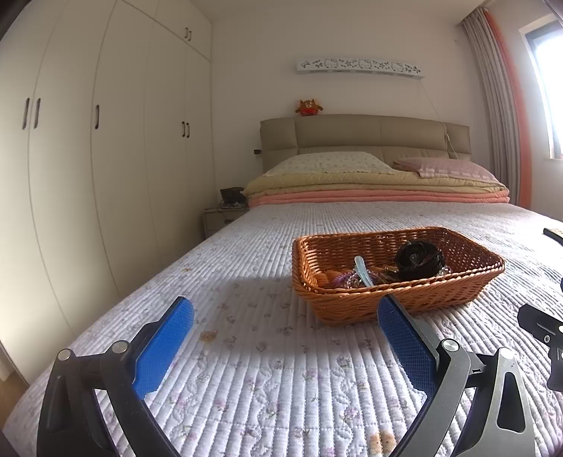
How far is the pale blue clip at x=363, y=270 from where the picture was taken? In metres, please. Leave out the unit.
0.28
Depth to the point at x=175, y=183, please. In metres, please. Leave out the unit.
1.44
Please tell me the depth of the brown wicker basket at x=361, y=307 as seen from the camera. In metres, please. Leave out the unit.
0.21
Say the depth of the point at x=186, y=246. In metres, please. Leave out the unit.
1.57
